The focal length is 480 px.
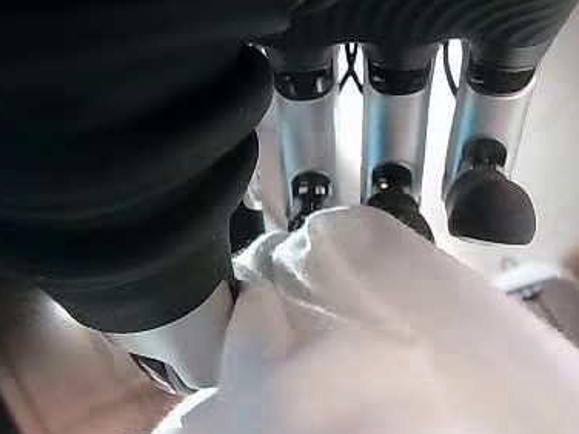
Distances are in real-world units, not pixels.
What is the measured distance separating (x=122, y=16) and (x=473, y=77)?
0.311ft

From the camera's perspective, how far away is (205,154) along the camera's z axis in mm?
64

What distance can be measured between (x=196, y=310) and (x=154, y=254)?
0.083 ft

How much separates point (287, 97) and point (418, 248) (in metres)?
0.051

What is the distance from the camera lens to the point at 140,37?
50 mm

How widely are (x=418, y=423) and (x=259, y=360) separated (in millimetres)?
32

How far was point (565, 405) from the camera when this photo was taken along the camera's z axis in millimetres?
75

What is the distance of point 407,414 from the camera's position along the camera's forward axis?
83mm

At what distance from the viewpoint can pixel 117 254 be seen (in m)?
0.065

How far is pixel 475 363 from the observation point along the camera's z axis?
85 millimetres

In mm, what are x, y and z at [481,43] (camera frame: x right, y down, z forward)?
(37, -33, 96)

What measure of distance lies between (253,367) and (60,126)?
0.056 meters

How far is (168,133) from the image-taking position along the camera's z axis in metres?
0.059

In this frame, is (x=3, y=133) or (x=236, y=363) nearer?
(x=3, y=133)

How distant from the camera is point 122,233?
2.52 inches

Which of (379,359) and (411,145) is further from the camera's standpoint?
(411,145)

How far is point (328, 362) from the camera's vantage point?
0.301 ft

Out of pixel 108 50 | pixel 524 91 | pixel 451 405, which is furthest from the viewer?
pixel 524 91

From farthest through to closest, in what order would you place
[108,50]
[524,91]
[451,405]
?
[524,91] > [451,405] > [108,50]

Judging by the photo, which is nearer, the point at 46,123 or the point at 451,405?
the point at 46,123

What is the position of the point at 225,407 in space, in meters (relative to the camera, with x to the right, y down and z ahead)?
(-0.012, 0.035, 0.087)

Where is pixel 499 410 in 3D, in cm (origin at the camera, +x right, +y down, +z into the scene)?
(3.7, 3.4, 7.9)

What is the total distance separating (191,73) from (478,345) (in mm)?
67
